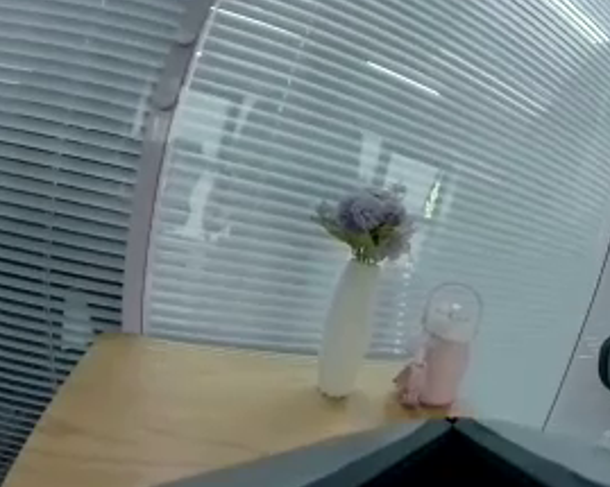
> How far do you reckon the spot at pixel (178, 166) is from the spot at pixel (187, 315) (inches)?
approx 9.2 inches
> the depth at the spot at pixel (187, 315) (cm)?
Depth: 59.0 centimeters.
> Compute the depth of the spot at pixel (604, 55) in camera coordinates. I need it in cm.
The spot at pixel (604, 55) sits about 56.2 centimeters away.
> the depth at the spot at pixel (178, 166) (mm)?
I'd say 544 millimeters.
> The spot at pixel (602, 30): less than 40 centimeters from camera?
No.
